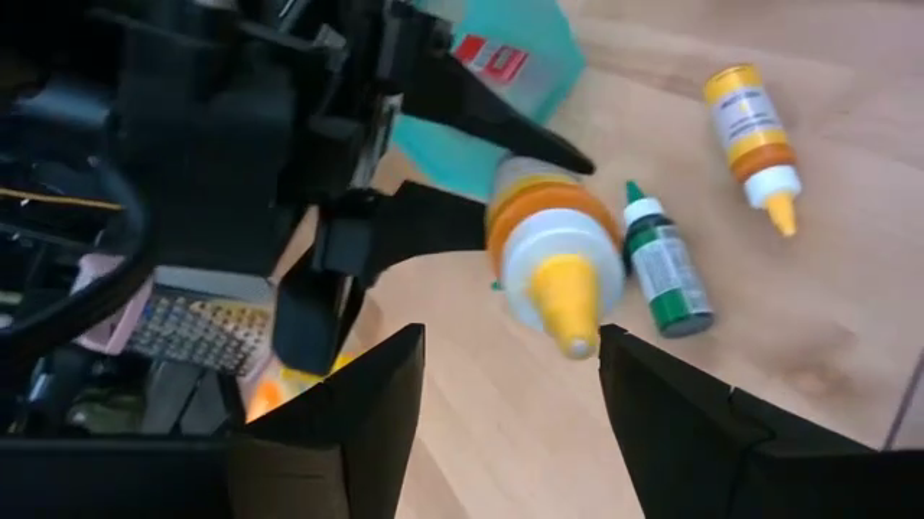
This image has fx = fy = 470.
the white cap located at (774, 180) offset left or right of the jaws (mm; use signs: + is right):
+174
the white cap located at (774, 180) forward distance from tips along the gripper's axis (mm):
182
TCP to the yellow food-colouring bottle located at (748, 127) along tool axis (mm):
206
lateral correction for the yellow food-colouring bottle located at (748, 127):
right
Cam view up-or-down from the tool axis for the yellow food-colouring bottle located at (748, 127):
up
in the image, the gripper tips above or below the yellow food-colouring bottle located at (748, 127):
below
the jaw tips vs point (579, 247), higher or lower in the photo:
lower
